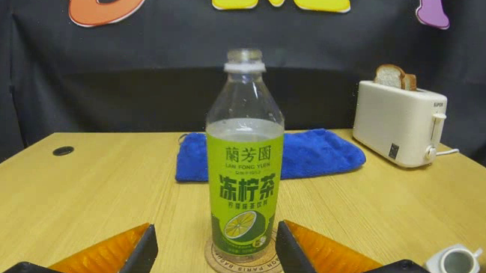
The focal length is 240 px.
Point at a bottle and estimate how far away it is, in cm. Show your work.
Pixel: (243, 118)
Opposite edges: (207, 155), (281, 155)
Apparent span = 281 - 207 = 74 px
Real span ≈ 5.2 cm
Distance from the camera = focal length × real span / apparent span = 240 × 5.2 / 74 = 16.9 cm
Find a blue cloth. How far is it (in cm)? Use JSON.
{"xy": [320, 154], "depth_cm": 38.6}
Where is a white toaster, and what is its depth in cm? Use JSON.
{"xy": [400, 114], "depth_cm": 32.9}
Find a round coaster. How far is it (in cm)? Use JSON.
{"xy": [260, 268], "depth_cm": 17.5}
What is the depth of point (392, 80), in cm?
38.2
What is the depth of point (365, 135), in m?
0.445
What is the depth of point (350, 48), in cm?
46.3
